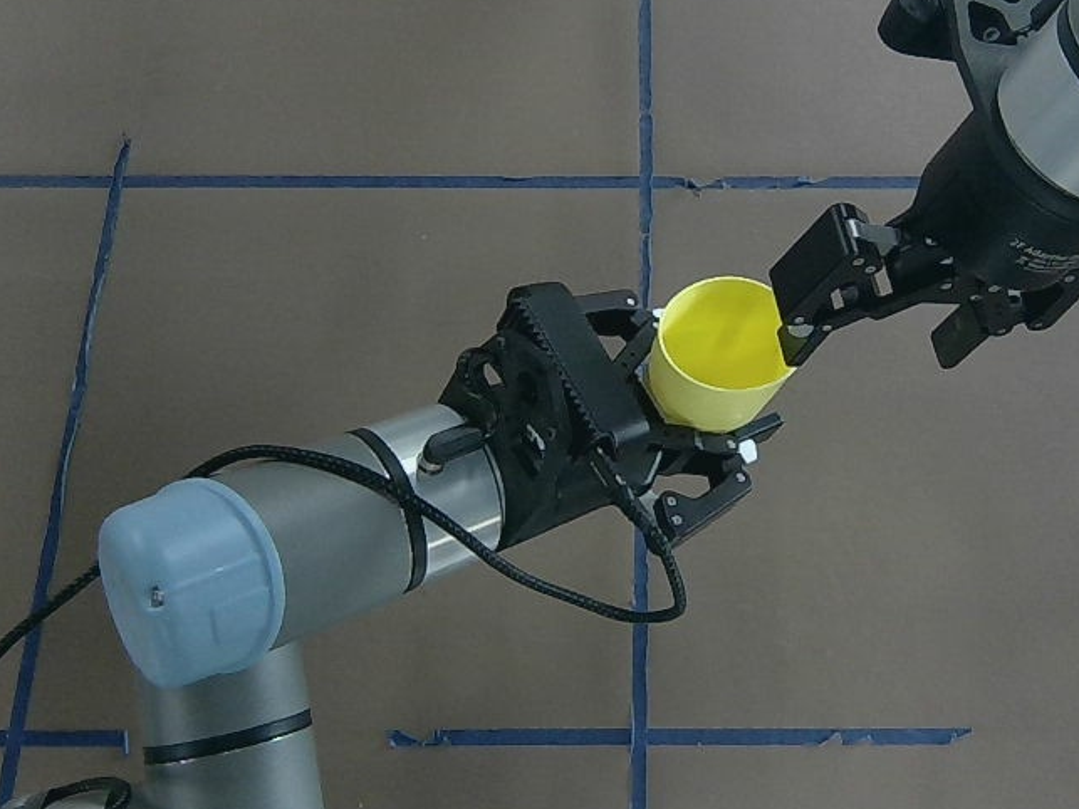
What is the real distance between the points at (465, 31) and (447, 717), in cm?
52.3
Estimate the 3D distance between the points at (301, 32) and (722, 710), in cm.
61.2
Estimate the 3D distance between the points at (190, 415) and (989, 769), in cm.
59.1
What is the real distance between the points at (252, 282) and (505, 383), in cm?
43.6
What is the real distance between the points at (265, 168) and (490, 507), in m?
0.489
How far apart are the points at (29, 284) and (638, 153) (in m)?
0.459
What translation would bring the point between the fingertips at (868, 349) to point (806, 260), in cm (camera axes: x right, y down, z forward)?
-4.1, -4.1, -8.3
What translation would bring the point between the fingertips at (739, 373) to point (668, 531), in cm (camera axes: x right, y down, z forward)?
-3.9, 7.2, -8.9
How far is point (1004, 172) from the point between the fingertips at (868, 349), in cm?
16.7
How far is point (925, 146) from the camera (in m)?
0.907
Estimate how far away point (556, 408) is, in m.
0.480
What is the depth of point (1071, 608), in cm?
79.0
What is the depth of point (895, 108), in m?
0.927
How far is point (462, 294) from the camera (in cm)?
86.3
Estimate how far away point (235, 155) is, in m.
0.900
